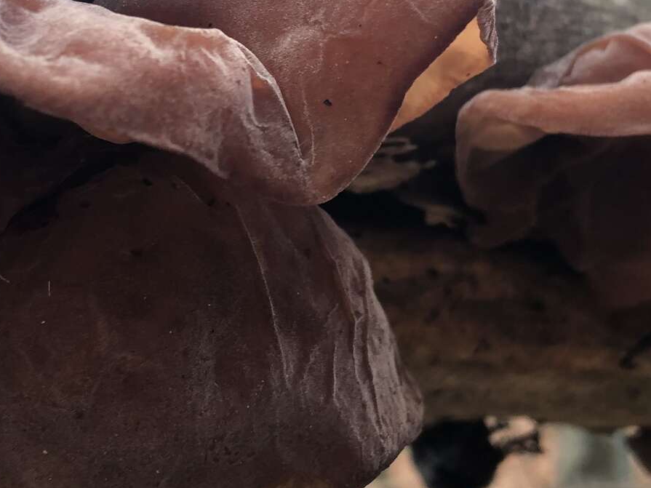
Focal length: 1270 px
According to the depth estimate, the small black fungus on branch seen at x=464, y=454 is 0.181 m from the camera.
